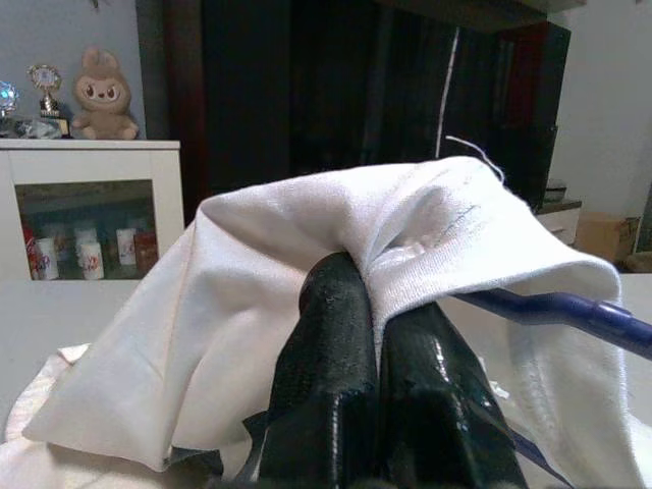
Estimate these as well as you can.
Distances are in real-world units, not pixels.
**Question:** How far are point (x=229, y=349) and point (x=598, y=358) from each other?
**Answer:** 94 millimeters

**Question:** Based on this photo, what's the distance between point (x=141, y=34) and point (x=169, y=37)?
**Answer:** 102 millimeters

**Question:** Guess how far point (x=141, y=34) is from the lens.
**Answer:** 1083 millimeters

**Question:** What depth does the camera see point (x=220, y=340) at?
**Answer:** 122 millimeters

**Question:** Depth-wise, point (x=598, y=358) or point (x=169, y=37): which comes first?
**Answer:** point (x=598, y=358)

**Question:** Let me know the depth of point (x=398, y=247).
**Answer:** 87 millimeters

